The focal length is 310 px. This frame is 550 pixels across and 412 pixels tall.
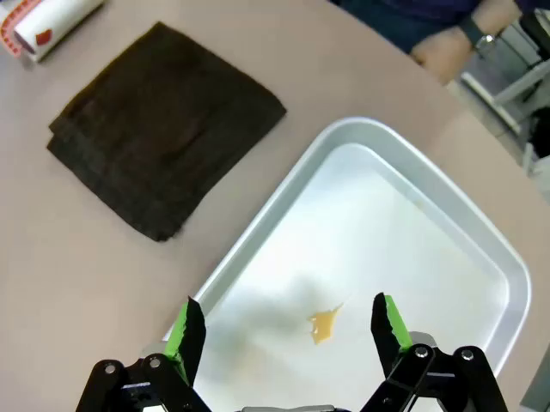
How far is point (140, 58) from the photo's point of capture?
261 millimetres

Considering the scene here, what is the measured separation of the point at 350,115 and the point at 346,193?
0.079m

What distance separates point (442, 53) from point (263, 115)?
329 millimetres

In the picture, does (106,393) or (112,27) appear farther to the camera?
(112,27)

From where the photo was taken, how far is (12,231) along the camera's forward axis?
0.221 metres

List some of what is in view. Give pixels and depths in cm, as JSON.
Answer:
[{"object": "silver tray", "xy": [482, 239], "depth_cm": 27.7}]

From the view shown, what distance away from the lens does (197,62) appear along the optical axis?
10.47 inches

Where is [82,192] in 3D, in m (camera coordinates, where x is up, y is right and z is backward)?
(0.018, -0.168, -0.238)

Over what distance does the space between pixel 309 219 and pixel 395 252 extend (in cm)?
8.5

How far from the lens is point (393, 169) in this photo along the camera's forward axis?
27.8cm

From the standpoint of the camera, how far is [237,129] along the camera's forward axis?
10.25 inches

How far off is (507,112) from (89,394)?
172.0 centimetres

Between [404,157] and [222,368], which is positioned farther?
[404,157]

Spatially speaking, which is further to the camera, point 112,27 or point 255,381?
point 112,27

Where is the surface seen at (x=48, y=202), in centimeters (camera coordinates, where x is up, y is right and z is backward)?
(1.0, -20.4, -23.1)

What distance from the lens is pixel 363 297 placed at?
0.834 ft

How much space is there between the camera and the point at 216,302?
0.233 meters

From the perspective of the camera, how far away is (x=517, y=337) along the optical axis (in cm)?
27.1
